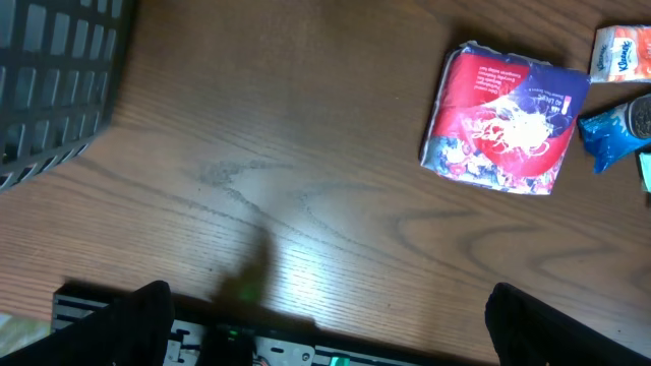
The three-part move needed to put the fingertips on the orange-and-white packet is 288 mm right, 36 mm up and 271 mm forward.
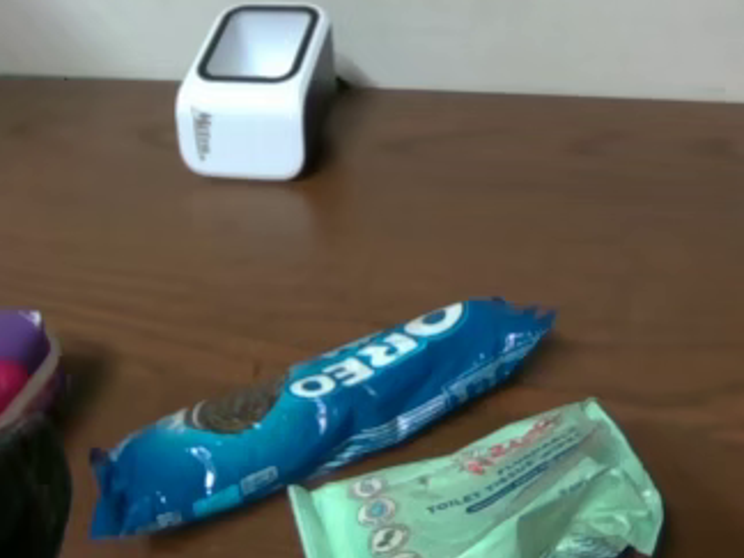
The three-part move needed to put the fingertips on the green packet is 7 mm right, 124 mm down and 98 mm forward.
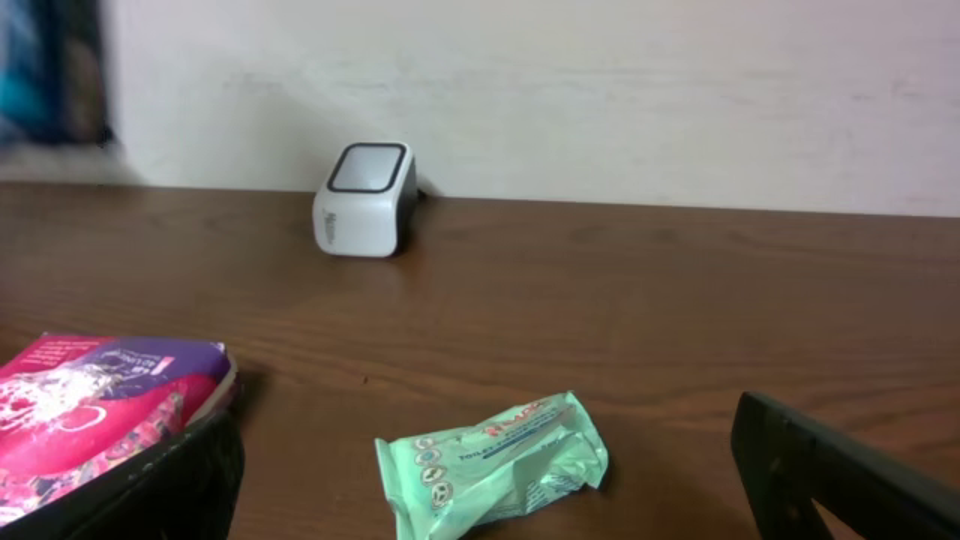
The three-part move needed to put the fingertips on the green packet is 4 mm left, 125 mm down and 106 mm forward.
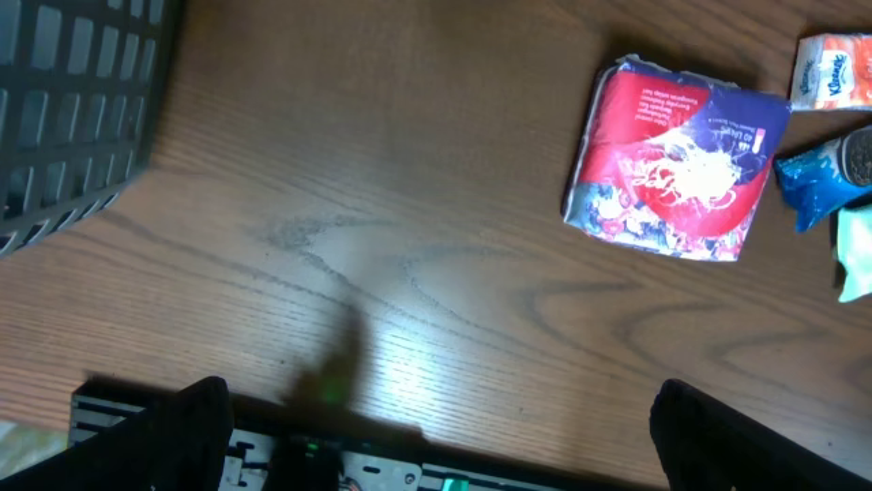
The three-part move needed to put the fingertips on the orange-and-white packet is 288 mm right, 35 mm up and 270 mm forward.
